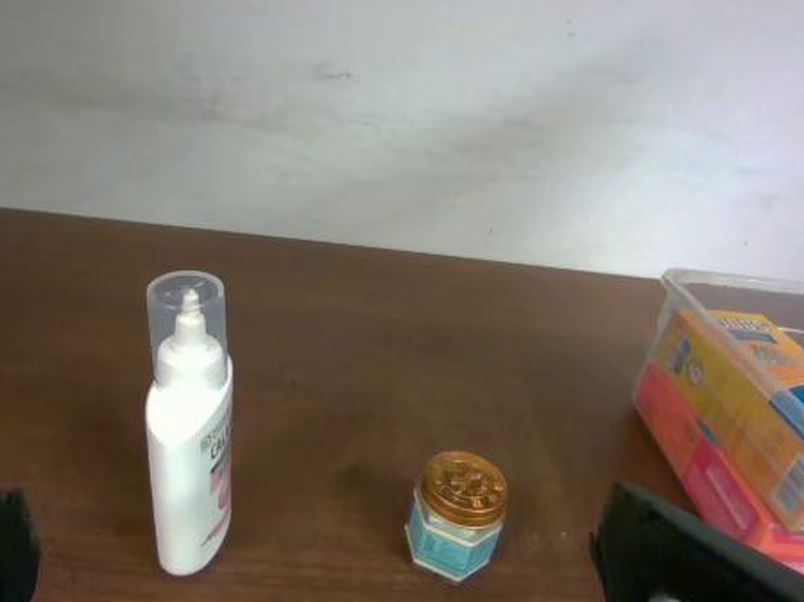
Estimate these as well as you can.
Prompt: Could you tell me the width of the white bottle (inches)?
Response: 1.3

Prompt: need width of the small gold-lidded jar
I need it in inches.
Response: 1.6

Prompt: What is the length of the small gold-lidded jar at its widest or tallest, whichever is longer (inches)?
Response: 2.3

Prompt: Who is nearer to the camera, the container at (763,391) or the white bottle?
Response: white bottle

